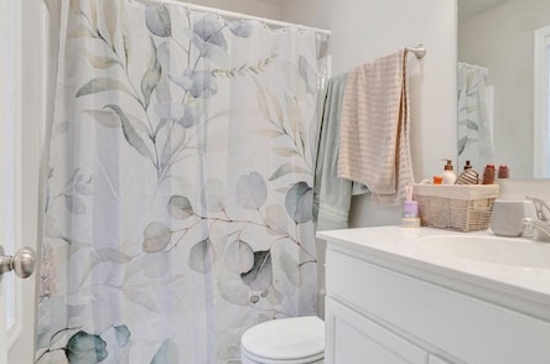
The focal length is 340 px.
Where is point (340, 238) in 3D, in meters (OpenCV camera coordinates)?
(0.20, 0.17, 1.02)

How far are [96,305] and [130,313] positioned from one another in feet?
0.51

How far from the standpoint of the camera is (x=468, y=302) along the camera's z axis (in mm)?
637

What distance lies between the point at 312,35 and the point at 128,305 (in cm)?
170

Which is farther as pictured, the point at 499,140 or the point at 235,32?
the point at 235,32

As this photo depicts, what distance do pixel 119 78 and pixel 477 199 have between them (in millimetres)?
1569

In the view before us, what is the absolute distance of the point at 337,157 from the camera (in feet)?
5.73

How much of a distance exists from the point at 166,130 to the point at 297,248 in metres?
0.93

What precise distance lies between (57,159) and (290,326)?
1250mm

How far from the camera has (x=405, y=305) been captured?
78 cm

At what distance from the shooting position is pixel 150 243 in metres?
1.67

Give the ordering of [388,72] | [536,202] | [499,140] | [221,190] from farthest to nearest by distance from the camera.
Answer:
[221,190]
[388,72]
[499,140]
[536,202]

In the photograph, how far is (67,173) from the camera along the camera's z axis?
1535mm

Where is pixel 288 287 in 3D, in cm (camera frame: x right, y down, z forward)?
(8, 59, 189)

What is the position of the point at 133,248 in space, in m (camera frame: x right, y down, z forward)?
(-0.66, 0.31, 1.64)

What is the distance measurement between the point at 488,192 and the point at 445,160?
0.77 ft

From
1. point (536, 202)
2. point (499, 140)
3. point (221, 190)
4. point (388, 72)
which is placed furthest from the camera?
point (221, 190)

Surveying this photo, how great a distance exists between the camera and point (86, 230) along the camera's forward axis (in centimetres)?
155

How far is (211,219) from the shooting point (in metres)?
1.76

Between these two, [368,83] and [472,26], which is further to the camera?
[368,83]

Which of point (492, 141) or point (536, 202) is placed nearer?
point (536, 202)

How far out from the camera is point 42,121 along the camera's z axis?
1.53 metres

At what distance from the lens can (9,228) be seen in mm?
1176
